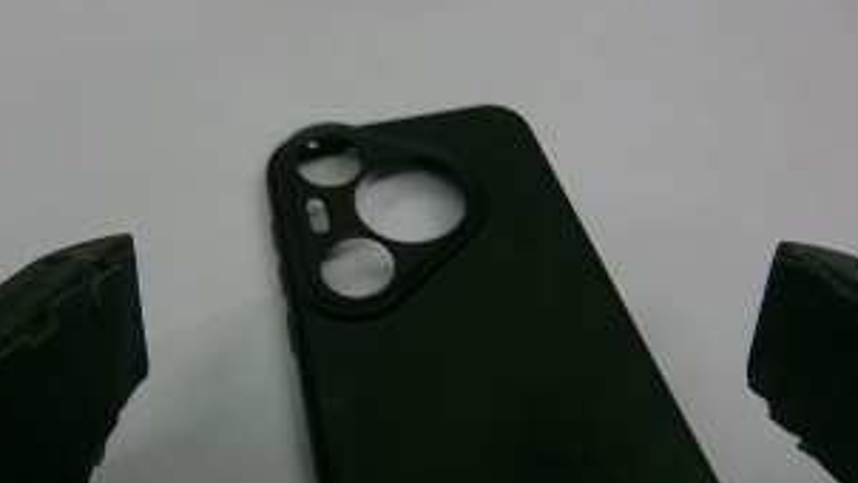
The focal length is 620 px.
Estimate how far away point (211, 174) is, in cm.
17.9
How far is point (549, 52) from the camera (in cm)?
21.2
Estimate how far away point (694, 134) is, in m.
0.188
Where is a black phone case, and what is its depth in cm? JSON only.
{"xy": [512, 464], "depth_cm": 11.8}
